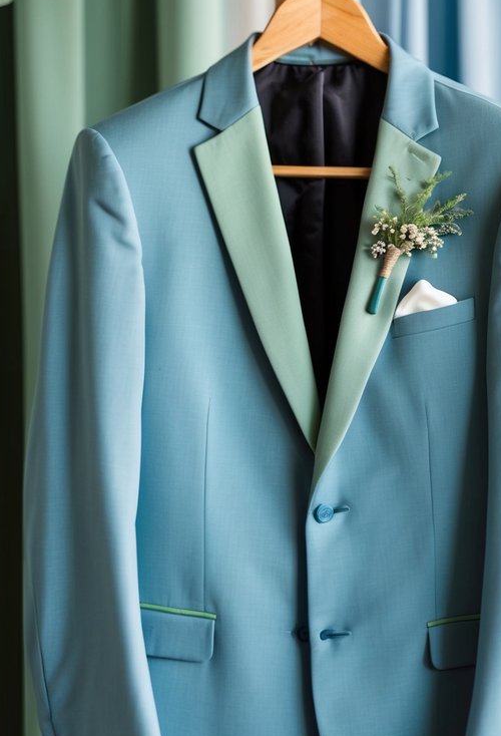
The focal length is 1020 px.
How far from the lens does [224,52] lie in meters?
1.84

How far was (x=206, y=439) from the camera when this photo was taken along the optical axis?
4.33ft

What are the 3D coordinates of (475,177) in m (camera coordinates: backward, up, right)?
(-1.32, 0.25, 0.30)

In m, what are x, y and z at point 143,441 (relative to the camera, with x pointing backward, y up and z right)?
(-1.35, -0.10, -0.14)

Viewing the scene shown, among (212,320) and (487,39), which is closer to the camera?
(212,320)

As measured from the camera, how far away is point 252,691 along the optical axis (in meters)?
1.31

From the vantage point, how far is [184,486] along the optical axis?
4.34 feet

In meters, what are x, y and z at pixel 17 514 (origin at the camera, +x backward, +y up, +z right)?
(-1.90, -0.27, -0.43)

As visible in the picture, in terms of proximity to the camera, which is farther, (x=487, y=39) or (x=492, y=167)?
(x=487, y=39)

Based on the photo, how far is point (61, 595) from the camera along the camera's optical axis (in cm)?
133

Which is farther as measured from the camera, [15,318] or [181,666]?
[15,318]

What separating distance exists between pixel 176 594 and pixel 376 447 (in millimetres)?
320

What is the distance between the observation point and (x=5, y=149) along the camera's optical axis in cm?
189

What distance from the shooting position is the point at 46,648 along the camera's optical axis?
4.37 ft

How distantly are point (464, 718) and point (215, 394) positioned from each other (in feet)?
1.72

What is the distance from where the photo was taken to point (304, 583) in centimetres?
133

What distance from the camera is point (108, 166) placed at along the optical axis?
1.32 m

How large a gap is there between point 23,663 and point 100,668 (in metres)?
0.67

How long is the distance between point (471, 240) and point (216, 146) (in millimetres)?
359

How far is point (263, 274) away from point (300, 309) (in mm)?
66

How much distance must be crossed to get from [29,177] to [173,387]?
26.3 inches
